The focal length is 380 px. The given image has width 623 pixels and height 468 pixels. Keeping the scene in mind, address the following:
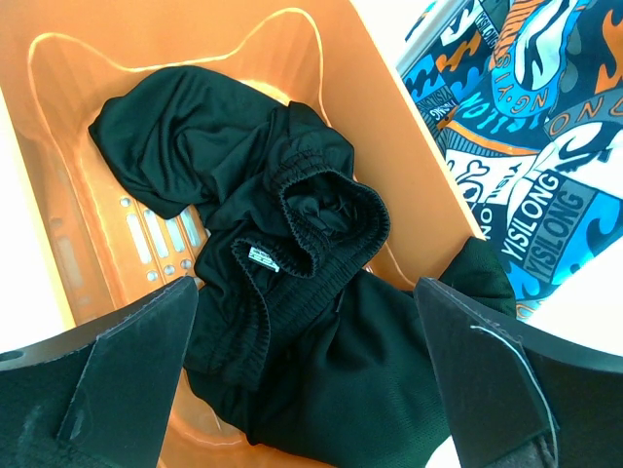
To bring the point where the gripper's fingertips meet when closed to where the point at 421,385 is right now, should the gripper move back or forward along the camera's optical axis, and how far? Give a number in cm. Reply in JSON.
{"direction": "forward", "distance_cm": 9.6}

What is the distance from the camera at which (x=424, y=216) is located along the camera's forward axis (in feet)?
1.057

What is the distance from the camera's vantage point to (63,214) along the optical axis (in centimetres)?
29.3

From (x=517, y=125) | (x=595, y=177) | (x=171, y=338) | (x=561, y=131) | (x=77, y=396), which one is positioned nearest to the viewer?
(x=77, y=396)

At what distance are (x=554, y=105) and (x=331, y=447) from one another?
0.316 metres

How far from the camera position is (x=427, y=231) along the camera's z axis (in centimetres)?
32.5

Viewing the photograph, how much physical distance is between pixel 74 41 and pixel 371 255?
301 millimetres

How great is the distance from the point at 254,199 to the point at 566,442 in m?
0.304

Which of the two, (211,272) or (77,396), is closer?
(77,396)

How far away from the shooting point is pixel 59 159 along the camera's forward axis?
0.310m

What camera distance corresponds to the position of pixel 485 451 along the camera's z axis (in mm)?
93

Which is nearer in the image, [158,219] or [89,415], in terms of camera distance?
[89,415]

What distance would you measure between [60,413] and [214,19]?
0.362 meters

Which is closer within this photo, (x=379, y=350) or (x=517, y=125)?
(x=379, y=350)

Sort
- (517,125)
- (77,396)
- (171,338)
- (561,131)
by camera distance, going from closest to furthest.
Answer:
(77,396) < (171,338) < (561,131) < (517,125)

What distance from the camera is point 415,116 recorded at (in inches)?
11.84

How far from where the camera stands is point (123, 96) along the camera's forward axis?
36.3 cm

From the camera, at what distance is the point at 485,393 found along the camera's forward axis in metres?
0.093

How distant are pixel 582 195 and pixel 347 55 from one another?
22.5cm

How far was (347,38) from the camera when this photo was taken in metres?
0.339

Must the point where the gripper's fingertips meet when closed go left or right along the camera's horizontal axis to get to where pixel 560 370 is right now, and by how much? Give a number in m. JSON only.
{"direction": "right", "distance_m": 0.045}

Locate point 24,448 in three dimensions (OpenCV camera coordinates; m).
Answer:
(-0.048, 0.035, 0.063)

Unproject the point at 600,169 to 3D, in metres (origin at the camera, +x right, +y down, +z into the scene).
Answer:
(0.189, -0.045, 0.247)

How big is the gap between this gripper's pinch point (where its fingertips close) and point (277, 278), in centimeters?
19.4

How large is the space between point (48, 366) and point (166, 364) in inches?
2.13

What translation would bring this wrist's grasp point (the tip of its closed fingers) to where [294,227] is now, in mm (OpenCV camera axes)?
(-13, -27, 155)

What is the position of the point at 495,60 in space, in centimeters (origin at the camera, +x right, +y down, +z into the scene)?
(20.1, -19.4, 41.2)
